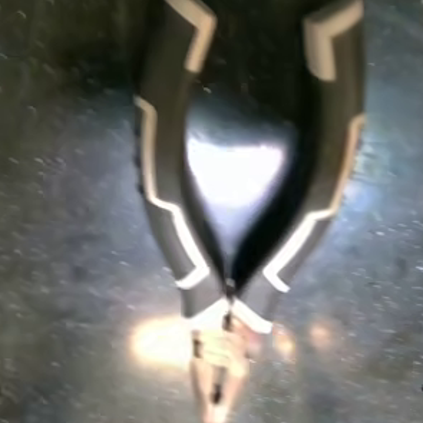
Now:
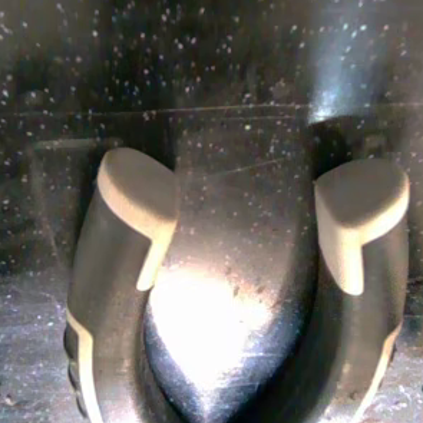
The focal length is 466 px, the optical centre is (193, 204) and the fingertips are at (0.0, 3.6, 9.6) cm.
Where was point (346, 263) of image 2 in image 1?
[320, 52]
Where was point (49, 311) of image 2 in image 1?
[119, 128]
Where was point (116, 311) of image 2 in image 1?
[171, 87]
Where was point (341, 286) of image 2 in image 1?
[319, 75]
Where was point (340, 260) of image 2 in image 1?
[317, 53]
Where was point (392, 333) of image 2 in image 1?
[358, 115]
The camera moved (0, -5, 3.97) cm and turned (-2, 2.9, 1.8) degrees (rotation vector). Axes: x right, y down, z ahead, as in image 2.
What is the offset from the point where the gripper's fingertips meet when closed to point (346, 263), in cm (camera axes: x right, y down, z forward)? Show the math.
In image 1: (320, 52)
Lens distortion: small
With the camera's turn undone = (320, 52) rotated by (2, -2.9, -1.8) degrees = (291, 32)
Parallax in y = 32 - 263 = -231 px
Pixels from centre = 32 - 204 = -172 px
Depth = (focal length * move down - pixels from centre * move ahead) / parallax = (466 * (-5) - (-172) * 3.97) / (-231) = (-2330 - (-682.84)) / (-231) = -1647.16 / (-231) = 7.1 cm
Right of the camera = (x - centre x) * depth / focal length = (346 - 193) * 7.1 / 466 = 2.3 cm
Down from the camera = (y - centre y) * depth / focal length = (263 - 204) * 7.1 / 466 = 0.9 cm
Offset = (right, down, depth) - fingertips = (2.3, 0.9, 7.1) - (0.0, 3.6, 9.6) = (2.3, -2.7, -2.5) cm
Between the fingers? no
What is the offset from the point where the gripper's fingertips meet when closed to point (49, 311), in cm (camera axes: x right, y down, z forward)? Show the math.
In image 1: (119, 128)
Lens distortion: small
With the camera's turn undone = (119, 128) rotated by (2, -2.9, -1.8) degrees = (91, 113)
Parallax in y = 113 - 311 = -198 px
Pixels from centre = 113 - 204 = -91 px
Depth = (focal length * move down - pixels from centre * move ahead) / parallax = (466 * (-5) - (-91) * 3.97) / (-198) = (-2330 - (-361.27)) / (-198) = -1968.73 / (-198) = 9.9 cm
Right of the camera = (x - centre x) * depth / focal length = (49 - 193) * 9.9 / 466 = -3.1 cm
Down from the camera = (y - centre y) * depth / focal length = (311 - 204) * 9.9 / 466 = 2.3 cm
Offset = (right, down, depth) - fingertips = (-3.1, 2.3, 9.9) - (0.0, 3.6, 9.6) = (-3.1, -1.3, 0.3) cm
Between the fingers? maybe
